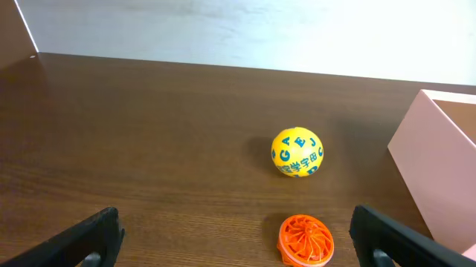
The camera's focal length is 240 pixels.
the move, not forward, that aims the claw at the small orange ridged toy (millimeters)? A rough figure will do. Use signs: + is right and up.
[64, -122]
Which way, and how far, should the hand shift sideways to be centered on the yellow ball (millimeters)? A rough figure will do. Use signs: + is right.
68
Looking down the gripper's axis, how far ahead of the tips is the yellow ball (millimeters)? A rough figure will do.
178
